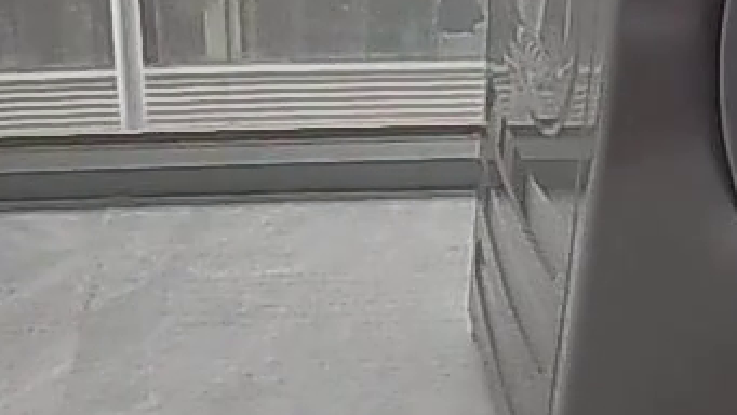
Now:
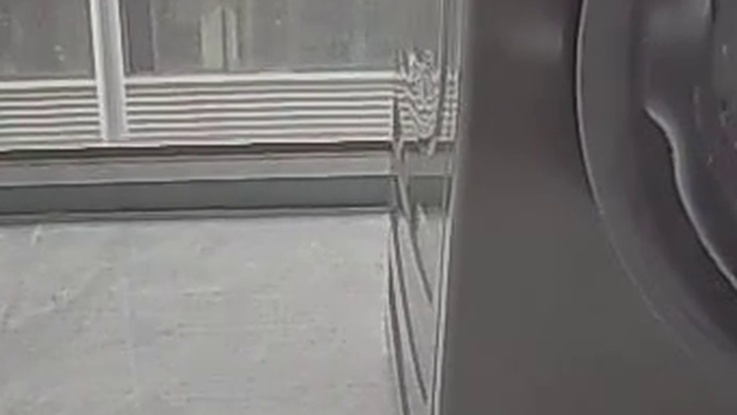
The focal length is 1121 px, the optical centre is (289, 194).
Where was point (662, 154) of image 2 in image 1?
out of view
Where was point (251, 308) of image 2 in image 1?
[331, 289]
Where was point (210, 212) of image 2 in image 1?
[279, 196]
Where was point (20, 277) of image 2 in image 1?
[96, 261]
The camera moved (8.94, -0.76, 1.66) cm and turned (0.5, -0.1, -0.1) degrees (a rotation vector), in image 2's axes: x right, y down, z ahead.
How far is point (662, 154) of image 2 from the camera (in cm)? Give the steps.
Same point in image 1: out of view, so can't triangulate
Depth by eye ≈ 63.5 cm
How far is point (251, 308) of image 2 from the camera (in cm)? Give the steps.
Same point in image 1: (331, 289)
Lens distortion: small
Without the rotation = (331, 289) rotated by (-0.5, 0.1, 0.1) degrees = (333, 299)
Parallax in x = 333 - 251 = 82 px
Pixels from centre = 333 - 289 = 44 px
Depth = (focal length × move right - pixels from centre × move ahead) / parallax = (1121 × 8.94 - 44 × 1.66) / 82 = (10021.74 - 73.04) / 82 = 9948.7 / 82 = 121.3 cm
